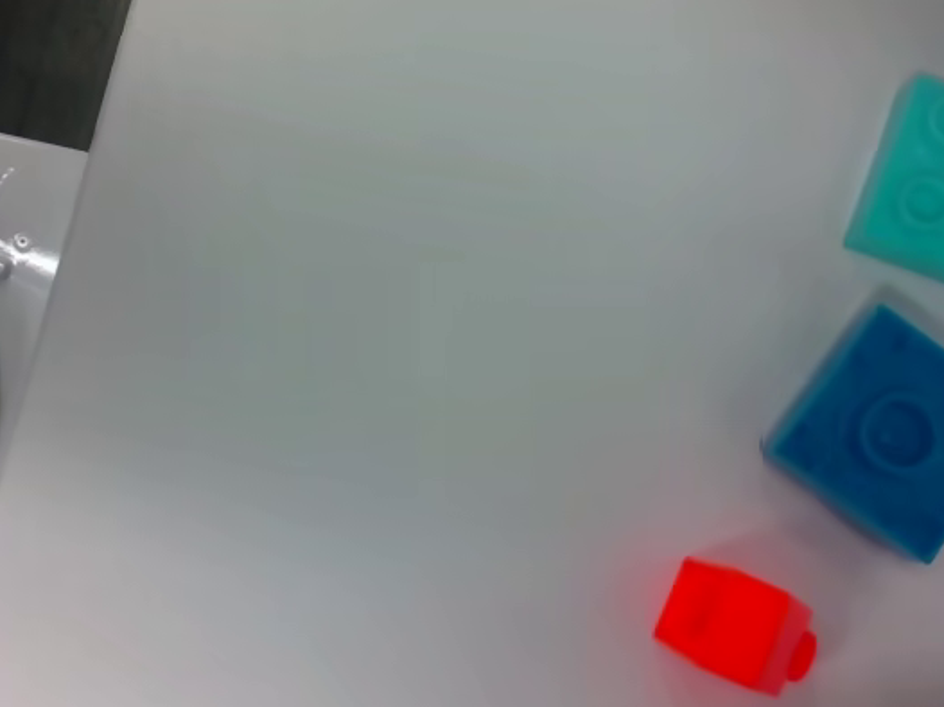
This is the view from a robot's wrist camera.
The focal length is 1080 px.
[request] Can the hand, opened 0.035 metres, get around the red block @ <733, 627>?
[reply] Yes
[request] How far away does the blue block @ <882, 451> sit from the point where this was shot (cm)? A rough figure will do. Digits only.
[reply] 18
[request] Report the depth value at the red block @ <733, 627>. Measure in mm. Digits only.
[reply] 162
